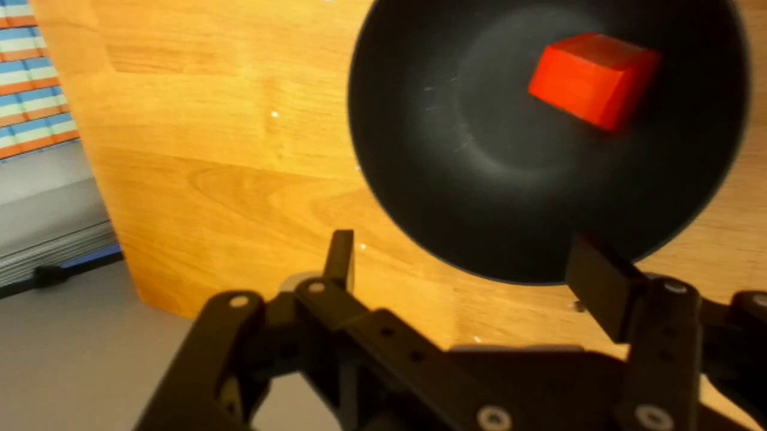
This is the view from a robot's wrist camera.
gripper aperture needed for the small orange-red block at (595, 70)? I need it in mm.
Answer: Somewhere near 51 mm.
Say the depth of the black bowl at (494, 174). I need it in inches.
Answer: I'd estimate 10.8 in.
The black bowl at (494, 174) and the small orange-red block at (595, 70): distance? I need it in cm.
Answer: About 8.9 cm apart.
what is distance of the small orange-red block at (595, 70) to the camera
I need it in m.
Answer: Approximately 0.199 m.
